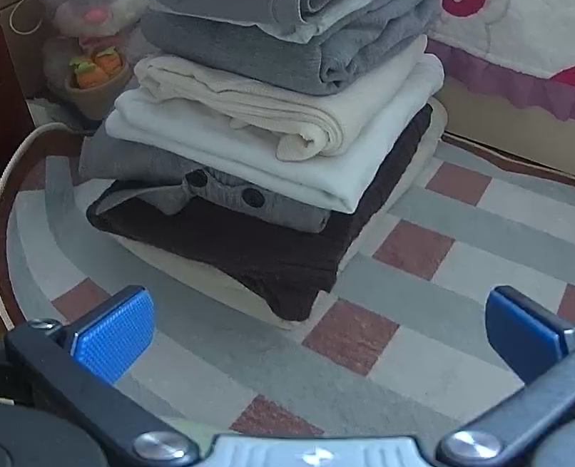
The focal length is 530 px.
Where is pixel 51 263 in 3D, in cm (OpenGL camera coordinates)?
(-25.2, -3.6, -52.8)

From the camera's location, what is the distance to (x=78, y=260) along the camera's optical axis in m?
0.544

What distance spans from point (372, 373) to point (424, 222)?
0.206 meters

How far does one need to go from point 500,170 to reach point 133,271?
18.35 inches

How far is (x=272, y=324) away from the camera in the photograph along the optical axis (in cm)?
50.2

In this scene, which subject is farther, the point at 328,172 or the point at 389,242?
the point at 389,242

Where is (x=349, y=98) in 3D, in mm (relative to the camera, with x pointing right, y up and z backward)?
(46, 99, -382)

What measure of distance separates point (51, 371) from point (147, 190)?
15.93 inches

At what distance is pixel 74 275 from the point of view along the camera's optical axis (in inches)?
20.85

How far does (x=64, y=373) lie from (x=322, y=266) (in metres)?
0.356

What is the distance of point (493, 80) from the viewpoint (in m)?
0.606

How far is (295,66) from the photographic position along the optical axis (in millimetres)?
354

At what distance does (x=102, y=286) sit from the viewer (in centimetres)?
52.8

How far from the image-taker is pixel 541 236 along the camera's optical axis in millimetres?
564

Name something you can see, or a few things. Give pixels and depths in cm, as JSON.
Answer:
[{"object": "grey buttoned garment", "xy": [229, 184], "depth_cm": 42.9}, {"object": "checked rug", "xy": [379, 240], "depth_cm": 57.4}]

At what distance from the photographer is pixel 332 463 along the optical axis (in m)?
0.064

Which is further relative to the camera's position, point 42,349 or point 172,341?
point 172,341
